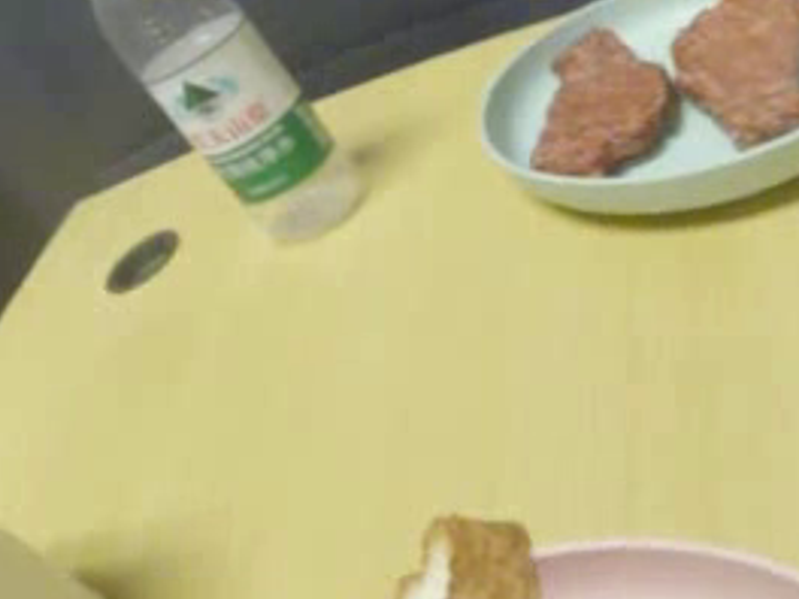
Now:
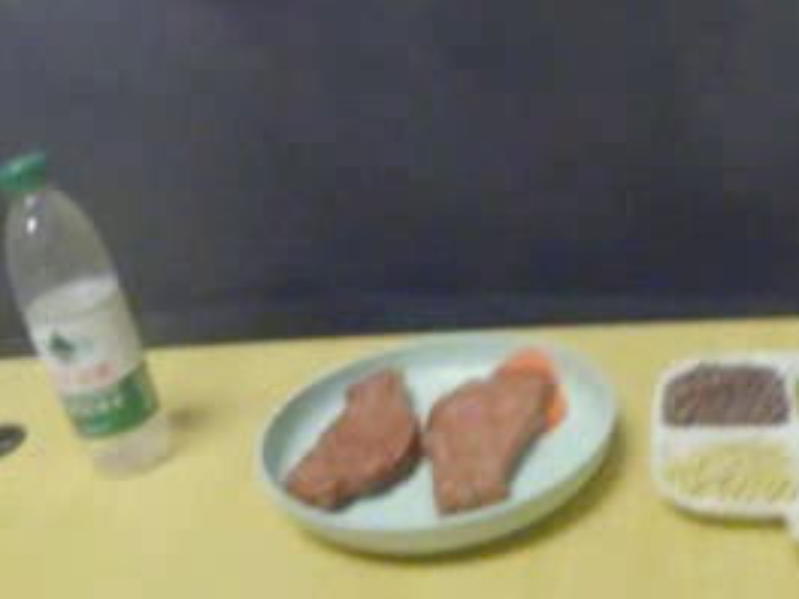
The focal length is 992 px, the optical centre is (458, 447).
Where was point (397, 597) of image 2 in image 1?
[739, 257]
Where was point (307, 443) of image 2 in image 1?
[535, 123]
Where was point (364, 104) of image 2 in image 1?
out of view
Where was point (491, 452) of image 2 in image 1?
[772, 72]
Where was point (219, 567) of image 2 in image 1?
[487, 292]
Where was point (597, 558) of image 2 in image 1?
out of view
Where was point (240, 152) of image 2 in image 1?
out of view
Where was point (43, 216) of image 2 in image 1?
out of view
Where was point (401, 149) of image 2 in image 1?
out of view
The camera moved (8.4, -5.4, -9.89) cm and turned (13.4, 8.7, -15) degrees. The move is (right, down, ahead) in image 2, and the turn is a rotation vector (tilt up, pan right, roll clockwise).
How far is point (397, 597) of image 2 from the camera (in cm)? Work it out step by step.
Match in image 1: (739, 257)
Lens distortion: too large to triangulate
Depth by eye ~ 45.6 cm
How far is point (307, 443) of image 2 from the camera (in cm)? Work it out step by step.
Match in image 1: (535, 123)
Lens distortion: too large to triangulate
Depth by eye ~ 57.4 cm
